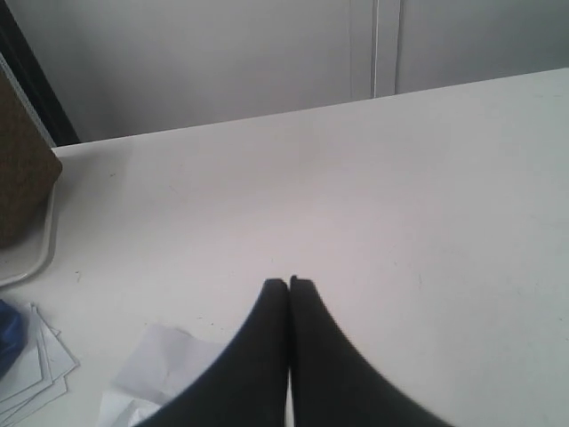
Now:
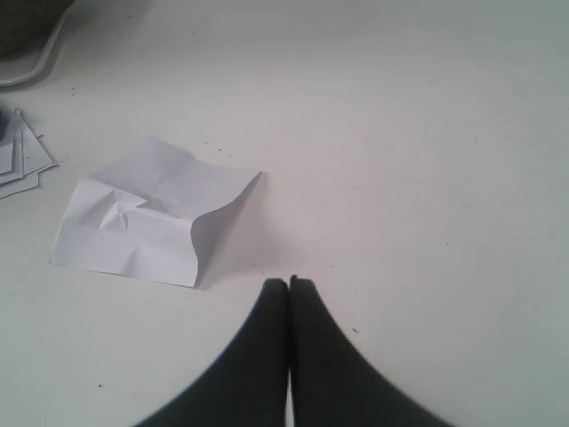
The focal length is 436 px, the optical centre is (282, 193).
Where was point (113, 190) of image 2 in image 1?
[132, 400]
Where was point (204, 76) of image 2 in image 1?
[188, 239]
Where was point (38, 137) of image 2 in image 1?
[57, 335]
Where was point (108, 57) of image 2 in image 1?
[100, 228]
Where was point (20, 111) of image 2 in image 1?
[36, 307]
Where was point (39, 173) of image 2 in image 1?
[65, 377]
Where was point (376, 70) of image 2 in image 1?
[331, 210]
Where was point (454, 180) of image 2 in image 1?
[405, 328]
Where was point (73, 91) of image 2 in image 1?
[77, 275]
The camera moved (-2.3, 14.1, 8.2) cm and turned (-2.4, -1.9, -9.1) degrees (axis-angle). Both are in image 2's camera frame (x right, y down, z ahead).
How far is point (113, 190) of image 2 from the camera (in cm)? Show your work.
In image 1: (132, 400)
Lens distortion: small
With the camera's turn undone = (132, 400) rotated by (2.4, 1.9, 9.1) degrees = (122, 352)
Disparity in y = 352 − 190 = 162 px
Pixels from centre = 352 − 193 = 159 px
Depth = (focal length × move down − pixels from centre × move ahead) / disparity = (436 × 14.1 − 159 × 8.2) / 162 = (6147.6 − 1303.8) / 162 = 4843.8 / 162 = 29.9 cm
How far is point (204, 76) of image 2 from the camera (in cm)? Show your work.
In image 1: (188, 239)
Lens distortion: small
With the camera's turn undone = (188, 239) rotated by (2.4, 1.9, 9.1) degrees = (199, 206)
Disparity in y = 206 − 76 = 130 px
Pixels from centre = 206 − 193 = 13 px
Depth = (focal length × move down − pixels from centre × move ahead) / disparity = (436 × 14.1 − 13 × 8.2) / 130 = (6147.6 − 106.6) / 130 = 6041 / 130 = 46.5 cm
